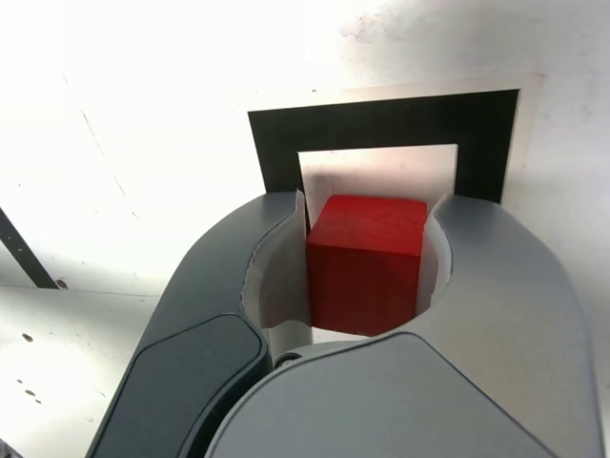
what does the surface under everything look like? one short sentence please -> it's a white surface with some scuffs and dark marks on it.
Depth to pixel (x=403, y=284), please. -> 12.0 cm
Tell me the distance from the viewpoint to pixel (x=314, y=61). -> 13.2 cm
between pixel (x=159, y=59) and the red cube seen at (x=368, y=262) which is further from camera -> Pixel (x=159, y=59)
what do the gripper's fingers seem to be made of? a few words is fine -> smooth grey plastic or metal
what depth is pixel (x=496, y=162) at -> 13.8 cm
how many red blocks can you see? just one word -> one
